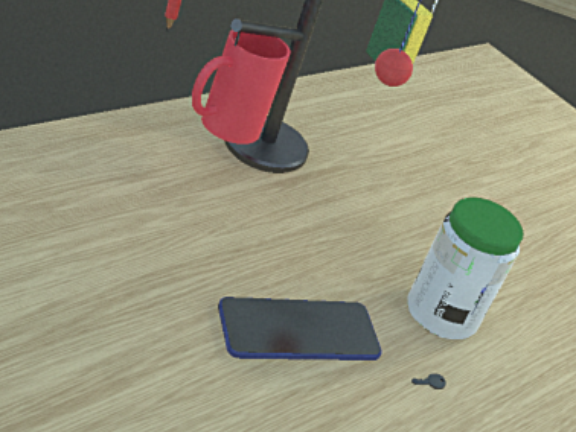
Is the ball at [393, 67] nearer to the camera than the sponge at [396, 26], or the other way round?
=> the ball
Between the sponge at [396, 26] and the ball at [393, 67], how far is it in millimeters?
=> around 187mm
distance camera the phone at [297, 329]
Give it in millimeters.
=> around 996mm
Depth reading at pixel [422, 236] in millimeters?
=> around 1188mm
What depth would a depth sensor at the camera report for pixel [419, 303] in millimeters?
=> around 1048mm
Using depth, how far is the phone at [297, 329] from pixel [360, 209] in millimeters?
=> around 247mm
